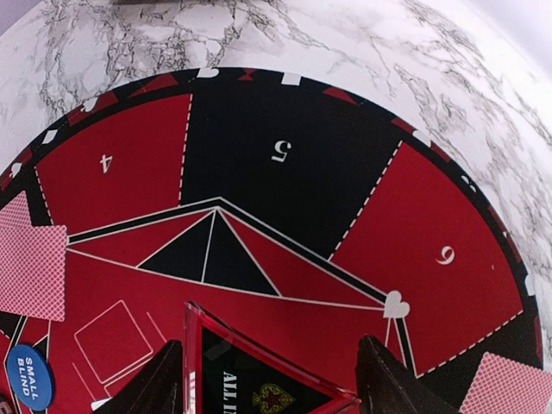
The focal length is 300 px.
**Should the TCP slide left or right to align with the red-backed card deck at column 31, row 250?**
left

**In the direction the gripper is pointing, how far off is the red-backed card deck at column 31, row 250?**
2.8 in

